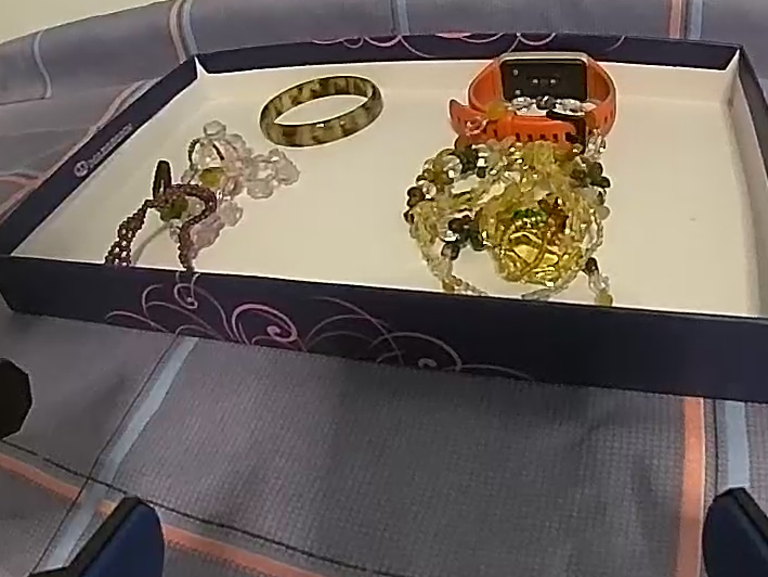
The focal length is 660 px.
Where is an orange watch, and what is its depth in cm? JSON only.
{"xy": [543, 113], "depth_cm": 25.8}
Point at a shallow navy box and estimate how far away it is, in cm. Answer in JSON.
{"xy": [741, 347], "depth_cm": 15.4}
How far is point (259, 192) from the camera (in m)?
0.27
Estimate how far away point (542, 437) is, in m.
0.17
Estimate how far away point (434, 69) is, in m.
0.32
